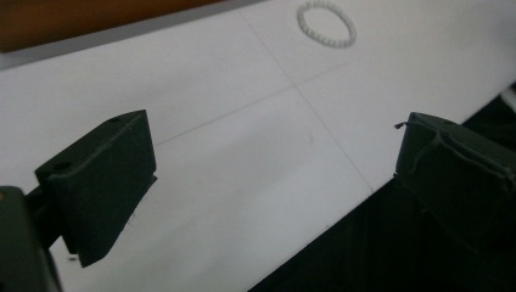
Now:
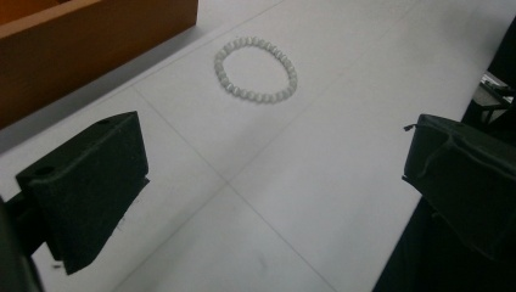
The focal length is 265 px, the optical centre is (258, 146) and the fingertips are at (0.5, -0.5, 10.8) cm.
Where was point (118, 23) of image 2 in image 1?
out of view
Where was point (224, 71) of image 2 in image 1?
[304, 17]
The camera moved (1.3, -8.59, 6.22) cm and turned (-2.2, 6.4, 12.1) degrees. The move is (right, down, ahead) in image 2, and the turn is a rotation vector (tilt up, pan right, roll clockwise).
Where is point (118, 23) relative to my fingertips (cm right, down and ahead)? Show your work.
Same point in image 1: out of view, so can't triangulate
Depth by eye ≈ 15.5 cm
Right of the camera = (x − centre x) × depth / focal length = (118 − 258) × 15.5 / 265 = -8.2 cm
Down from the camera = (y − centre y) × depth / focal length = (23 − 146) × 15.5 / 265 = -7.2 cm
Offset = (right, down, depth) − fingertips = (-8.2, -7.2, 15.5) − (0.5, -0.5, 10.8) = (-8.7, -6.7, 4.7) cm
Is that point where the fingertips would close? no
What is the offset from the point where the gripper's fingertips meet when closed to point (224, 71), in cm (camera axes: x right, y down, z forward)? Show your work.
Same point in image 1: (304, 17)
Lens distortion: small
Corrected for the turn = (304, 17) rotated by (2.2, -6.4, -12.1) degrees = (245, 1)
Disparity in y = 1 − 71 = -70 px
Pixels from centre = 1 − 146 = -145 px
Depth = (focal length × move down − pixels from centre × move ahead) / disparity = (265 × (-8.59) − (-145) × 6.22) / (-70) = (-2276.35 − (-901.9)) / (-70) = -1374.45 / (-70) = 19.6 cm
Right of the camera = (x − centre x) × depth / focal length = (224 − 258) × 19.6 / 265 = -2.5 cm
Down from the camera = (y − centre y) × depth / focal length = (71 − 146) × 19.6 / 265 = -5.5 cm
Offset = (right, down, depth) − fingertips = (-2.5, -5.5, 19.6) − (0.5, -0.5, 10.8) = (-3.0, -5.0, 8.8) cm
Is that point where the fingertips would close? no
